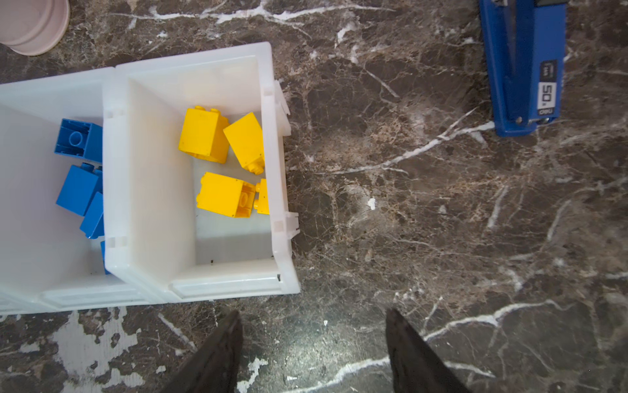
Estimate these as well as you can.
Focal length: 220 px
Question: So how far away from us is the yellow container located at (275, 162) in this picture, in cm? Answer in a sentence.
Answer: From the viewpoint of this photo, the yellow container located at (275, 162) is 15.2 cm away.

Question: Tell me the distance from the viewpoint to the blue stapler located at (522, 65). [cm] Answer in a sentence.
Answer: From the lens, the blue stapler located at (522, 65) is about 18.8 cm away.

Question: Camera-wise, the spot at (392, 327) or the spot at (347, 174), which is closer? Answer in a sentence.
Answer: Checking the spot at (392, 327) against the spot at (347, 174), the one with less depth is the spot at (392, 327).

Question: distance camera the spot at (354, 168)
[cm] Answer in a sentence.
Answer: The depth at the spot at (354, 168) is 22.6 cm.

Question: Let me know the depth of the spot at (213, 120). [cm] Answer in a sentence.
Answer: The picture puts the spot at (213, 120) at a depth of 20.4 cm.

Question: Would you say the spot at (270, 363) sits under 30 cm away from the camera? Write 1 for yes and 0 for no.
Answer: 1

Question: need distance the blue stapler located at (522, 65) to the yellow container located at (275, 162)
[cm] Answer in a sentence.
Answer: The 3D distance between the blue stapler located at (522, 65) and the yellow container located at (275, 162) comes to 22.4 cm.

